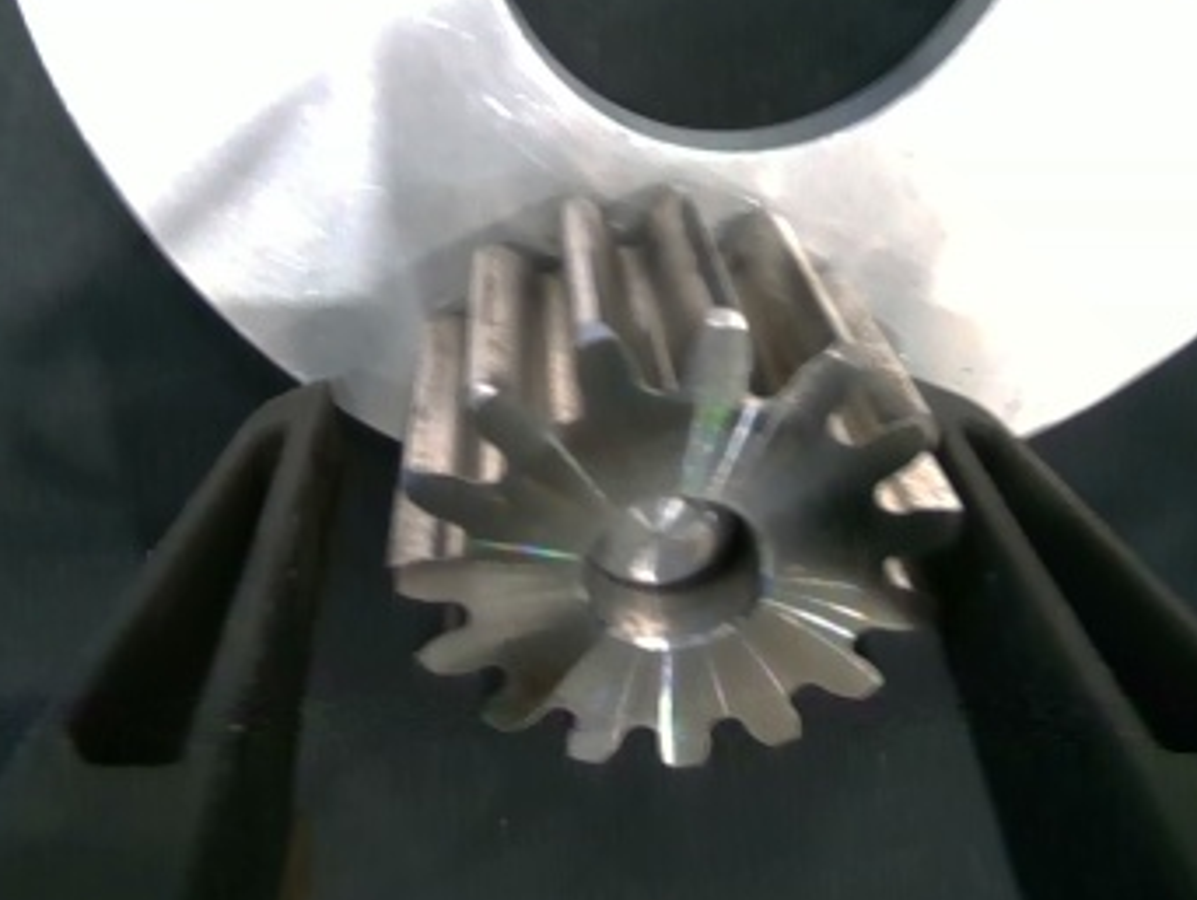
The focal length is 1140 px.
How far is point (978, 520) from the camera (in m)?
0.097
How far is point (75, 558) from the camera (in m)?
0.149
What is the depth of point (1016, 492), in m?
0.100
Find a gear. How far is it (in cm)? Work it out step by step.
Pixel: (677, 495)
Edges: (408, 445), (952, 522)
Size in the image = √((952 - 408)² + (522 - 445)²) = 549 px
Actual size ≈ 4.7 cm
Depth = focal length · actual size / size in the image = 1140 · 4.7 / 549 = 9.8 cm
